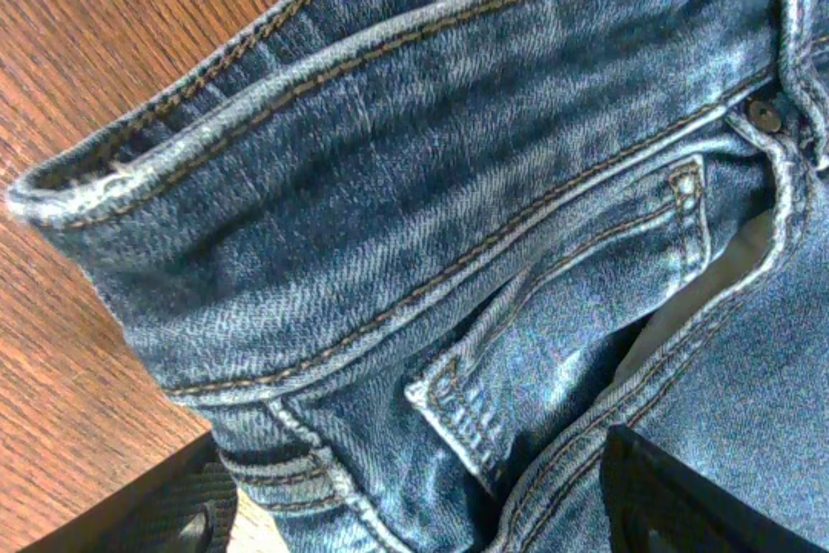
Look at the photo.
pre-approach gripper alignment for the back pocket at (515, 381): Right 19 millimetres and up 5 millimetres
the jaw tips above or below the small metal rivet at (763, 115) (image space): Below
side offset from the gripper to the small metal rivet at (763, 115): Right 74 millimetres
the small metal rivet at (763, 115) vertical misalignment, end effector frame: Up 57 millimetres
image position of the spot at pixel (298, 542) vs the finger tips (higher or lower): Lower
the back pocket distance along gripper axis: 16 millimetres
